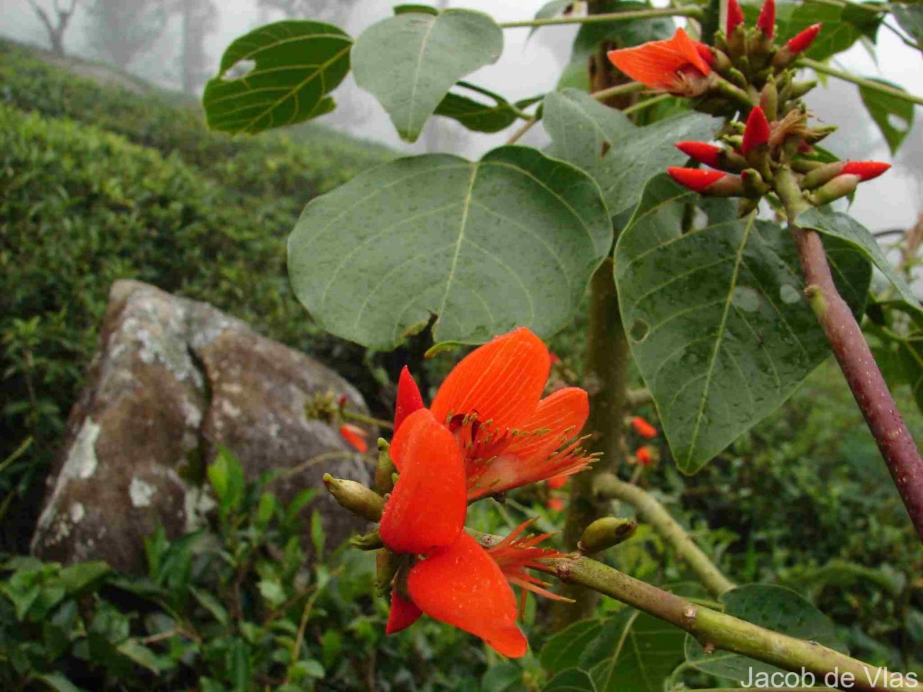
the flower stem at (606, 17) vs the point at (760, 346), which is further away the flower stem at (606, 17)
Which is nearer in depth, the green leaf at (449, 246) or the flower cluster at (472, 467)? the flower cluster
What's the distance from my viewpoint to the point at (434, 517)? about 11.6 in
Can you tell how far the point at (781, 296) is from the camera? about 17.0 in
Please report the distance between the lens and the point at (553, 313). about 16.8 in
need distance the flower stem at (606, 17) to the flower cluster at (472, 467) about 11.8 in
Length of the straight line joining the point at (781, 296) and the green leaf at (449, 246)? about 5.7 in
